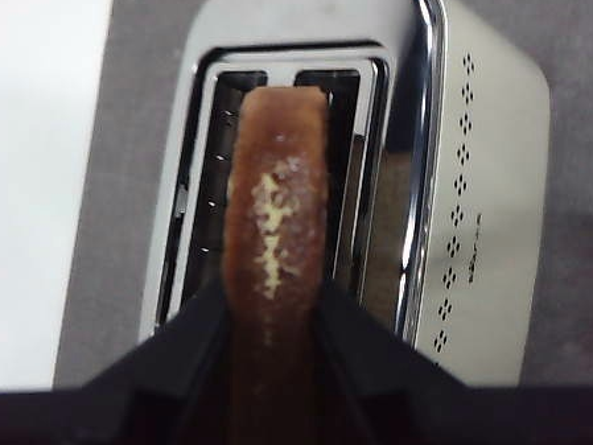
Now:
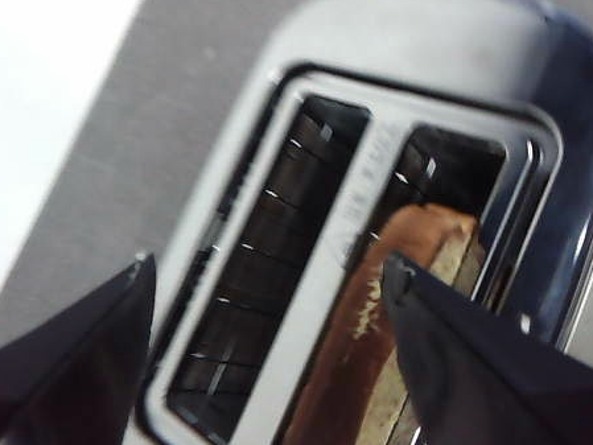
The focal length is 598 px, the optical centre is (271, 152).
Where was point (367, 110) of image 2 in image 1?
[263, 71]
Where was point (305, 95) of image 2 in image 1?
[218, 74]
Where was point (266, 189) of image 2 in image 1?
[215, 156]
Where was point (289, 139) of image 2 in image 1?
[222, 111]
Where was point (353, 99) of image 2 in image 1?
[252, 66]
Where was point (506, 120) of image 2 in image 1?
[356, 50]
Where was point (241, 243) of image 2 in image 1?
[204, 202]
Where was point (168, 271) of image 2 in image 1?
[156, 240]
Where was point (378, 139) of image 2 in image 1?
hidden
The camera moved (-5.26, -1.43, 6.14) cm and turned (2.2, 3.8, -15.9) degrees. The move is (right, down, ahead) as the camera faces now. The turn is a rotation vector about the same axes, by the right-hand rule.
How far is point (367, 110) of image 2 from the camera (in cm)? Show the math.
Match in image 1: (263, 71)
Lens distortion: small
Corrected for the turn = (263, 71) rotated by (-2.2, -3.8, 15.9) degrees = (243, 89)
Disparity in x = 243 - 367 = -124 px
Pixels from centre = 243 - 271 = -28 px
Depth = (focal length · move right - pixels from centre · move ahead) / disparity = (598 · (-5.26) - (-28) · 6.14) / (-124) = (-3145.48 - (-171.92)) / (-124) = -2973.56 / (-124) = 24.0 cm
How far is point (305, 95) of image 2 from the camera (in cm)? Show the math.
Match in image 1: (218, 74)
Lens distortion: small
Corrected for the turn = (218, 74) rotated by (-2.2, -3.8, 15.9) degrees = (199, 79)
Disparity in x = 199 - 305 = -106 px
Pixels from centre = 199 - 271 = -72 px
Depth = (focal length · move right - pixels from centre · move ahead) / disparity = (598 · (-5.26) - (-72) · 6.14) / (-106) = (-3145.48 - (-442.08)) / (-106) = -2703.4 / (-106) = 25.5 cm
